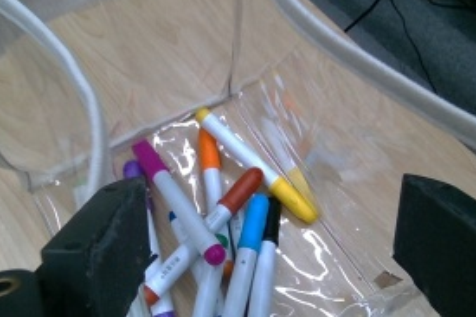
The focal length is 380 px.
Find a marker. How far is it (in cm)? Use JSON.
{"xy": [283, 189], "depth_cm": 31.5}
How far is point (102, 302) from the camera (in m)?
0.07
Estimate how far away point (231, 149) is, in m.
0.32
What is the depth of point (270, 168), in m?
0.32
